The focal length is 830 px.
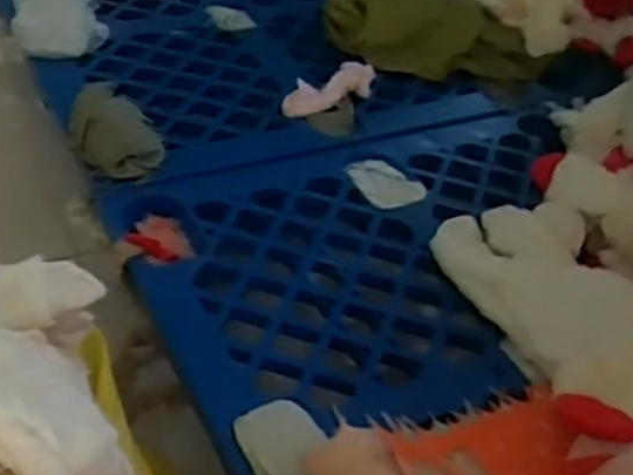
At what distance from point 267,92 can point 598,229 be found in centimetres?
72.3

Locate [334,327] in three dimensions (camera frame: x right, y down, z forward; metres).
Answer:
(0.027, 0.135, 1.233)

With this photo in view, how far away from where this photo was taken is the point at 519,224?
1390 millimetres

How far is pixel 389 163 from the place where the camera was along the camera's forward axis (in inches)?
61.81

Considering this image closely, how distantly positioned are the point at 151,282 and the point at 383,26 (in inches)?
35.57

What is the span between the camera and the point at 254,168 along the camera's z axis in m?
1.501

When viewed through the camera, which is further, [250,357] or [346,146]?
[346,146]

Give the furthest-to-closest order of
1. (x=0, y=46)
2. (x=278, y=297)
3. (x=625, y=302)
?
(x=0, y=46) → (x=278, y=297) → (x=625, y=302)

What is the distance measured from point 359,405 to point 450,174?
63.2 cm

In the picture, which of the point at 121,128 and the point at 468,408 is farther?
the point at 121,128

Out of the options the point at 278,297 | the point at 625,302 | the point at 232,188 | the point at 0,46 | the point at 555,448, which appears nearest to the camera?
the point at 555,448

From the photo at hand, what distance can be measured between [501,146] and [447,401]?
2.412ft

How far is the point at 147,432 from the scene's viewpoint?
46.97 inches

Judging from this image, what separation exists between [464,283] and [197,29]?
994 millimetres

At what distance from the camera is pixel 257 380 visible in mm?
1111

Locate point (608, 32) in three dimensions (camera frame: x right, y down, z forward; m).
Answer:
(0.745, -0.522, 2.115)

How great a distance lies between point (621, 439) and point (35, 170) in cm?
121.0

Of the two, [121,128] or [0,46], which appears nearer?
[121,128]

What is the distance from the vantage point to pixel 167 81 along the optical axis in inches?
68.08

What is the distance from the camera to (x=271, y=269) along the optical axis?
131.3 centimetres

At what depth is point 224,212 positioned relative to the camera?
4.606 ft

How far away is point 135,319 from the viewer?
4.299ft

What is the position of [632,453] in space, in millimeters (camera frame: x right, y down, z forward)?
(369, 252, 953)
